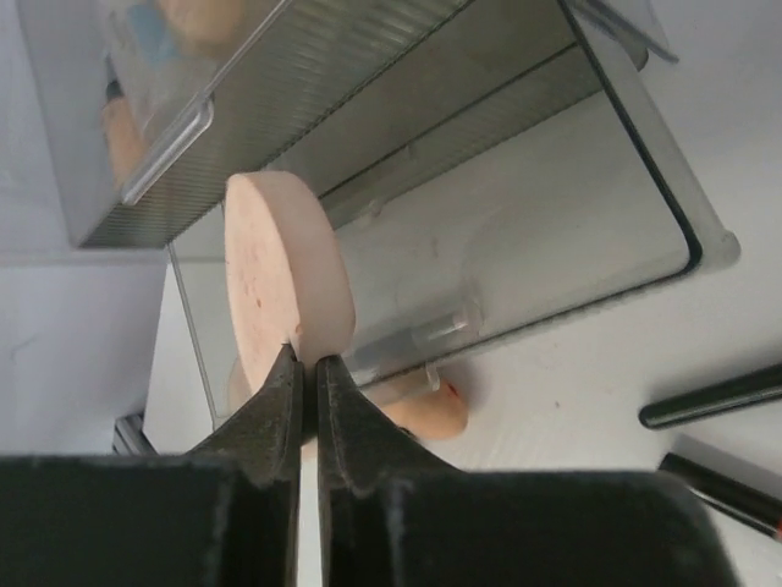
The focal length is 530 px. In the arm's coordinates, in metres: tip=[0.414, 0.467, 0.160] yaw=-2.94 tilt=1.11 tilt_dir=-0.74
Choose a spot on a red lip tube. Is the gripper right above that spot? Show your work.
Red lip tube: pixel (745, 504)
Going straight down, the gripper lands at: (553, 313)
Offset right in the picture: about 0.077 m
Offset up in the picture: about -0.060 m
Picture right, in the arm's axes = (cos(yaw), sin(yaw)) = (cos(-2.94), sin(-2.94)) = (-0.980, -0.200)
Picture up, in the arm's axes = (-sin(yaw), cos(yaw)) = (0.200, -0.980)
Move = offset right * picture right + offset up * picture up = 0.077 * (-0.980, -0.200) + (-0.060) * (0.200, -0.980) = (-0.087, 0.043) m
Target = tip + move = (0.414, 0.467) + (-0.087, 0.043) = (0.327, 0.510) m
Distance to move = sqrt((-0.087)^2 + 0.043^2) = 0.097 m
Lined up (within 0.02 m)? 0.097 >= 0.02, so no
